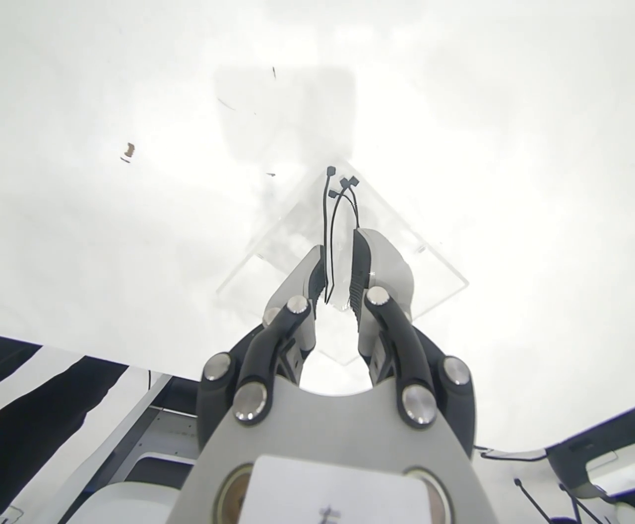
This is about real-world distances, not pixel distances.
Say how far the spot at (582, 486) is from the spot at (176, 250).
237.4 centimeters

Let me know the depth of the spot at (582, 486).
126.1 centimeters

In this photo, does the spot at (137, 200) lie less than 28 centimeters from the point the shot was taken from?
Yes

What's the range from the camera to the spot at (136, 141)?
11.8 centimeters

